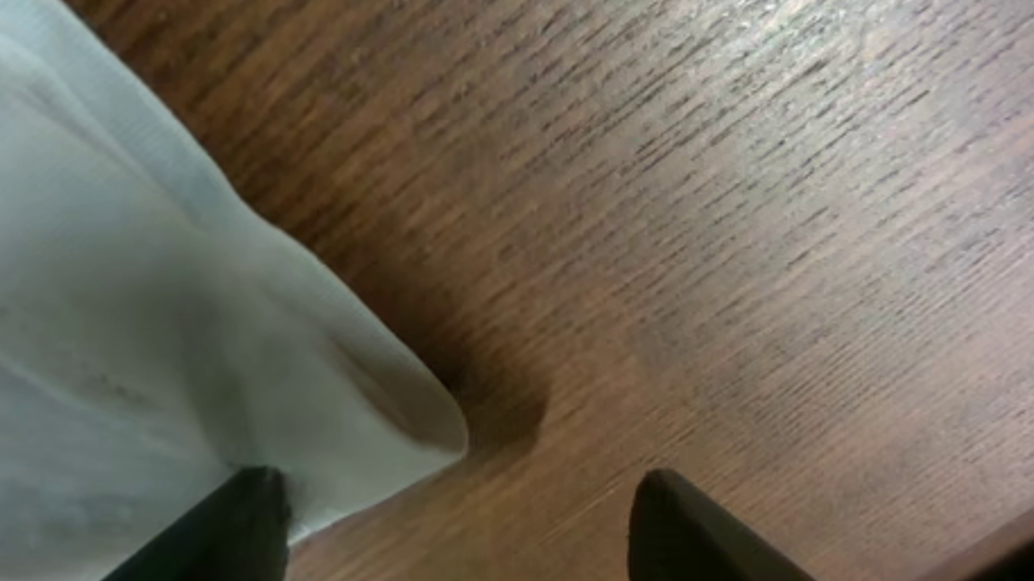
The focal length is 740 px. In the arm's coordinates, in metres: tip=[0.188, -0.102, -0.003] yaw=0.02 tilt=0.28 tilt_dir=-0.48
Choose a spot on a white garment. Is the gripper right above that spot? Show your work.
White garment: at (46, 337)
Where the gripper would land: (442, 466)
Gap right in the image ~ -0.042 m
Gap up in the image ~ 0.029 m
Image right, in the arm's axes = (cos(yaw), sin(yaw)) = (cos(0.02), sin(0.02)) = (1.000, 0.020)
Image up, in the arm's axes = (-sin(yaw), cos(yaw)) = (-0.020, 1.000)
Move = gap right * image right + gap up * image up = -0.042 * (1.000, 0.020) + 0.029 * (-0.020, 1.000) = (-0.043, 0.028) m
New position = tip + move = (0.188, -0.102) + (-0.043, 0.028) = (0.145, -0.074) m
Distance to move = sqrt((-0.043)**2 + 0.028**2) = 0.051 m
Lined up (within 0.02 m)? 0.051 >= 0.02, so no
